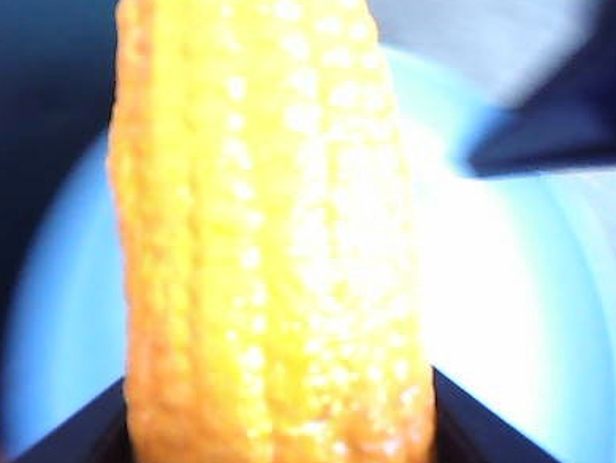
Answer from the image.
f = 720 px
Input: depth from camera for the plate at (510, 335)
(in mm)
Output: 308 mm.
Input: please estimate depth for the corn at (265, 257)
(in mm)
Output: 83 mm.
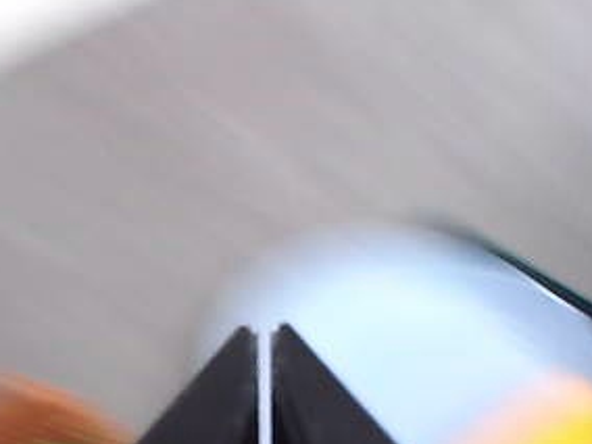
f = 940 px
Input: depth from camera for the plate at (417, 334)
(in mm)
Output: 540 mm.
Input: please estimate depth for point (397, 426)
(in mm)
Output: 496 mm.
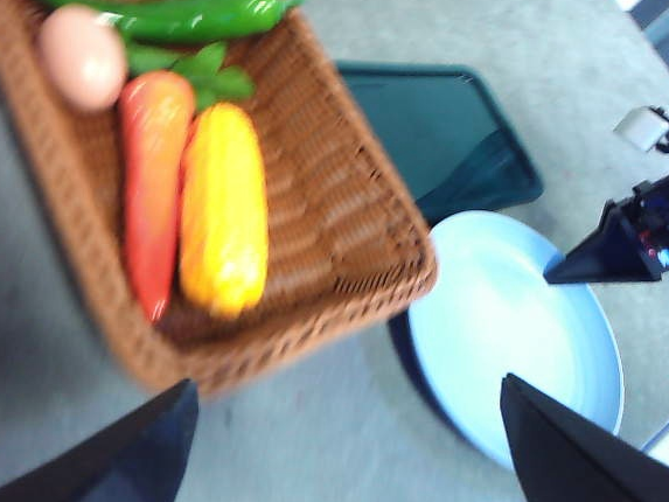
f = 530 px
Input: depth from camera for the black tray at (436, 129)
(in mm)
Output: 506 mm.
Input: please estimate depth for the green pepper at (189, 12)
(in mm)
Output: 358 mm.
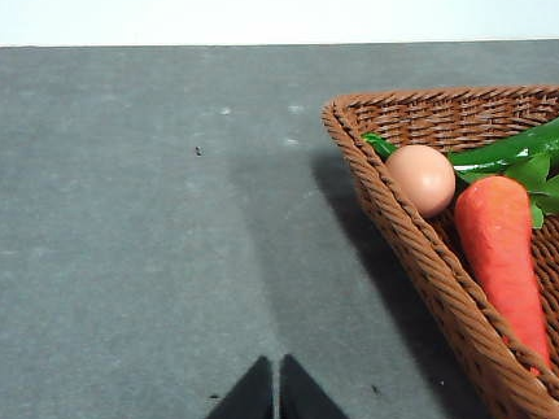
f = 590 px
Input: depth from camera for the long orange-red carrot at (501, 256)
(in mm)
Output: 293 mm.
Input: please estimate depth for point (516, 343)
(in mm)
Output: 208 mm.
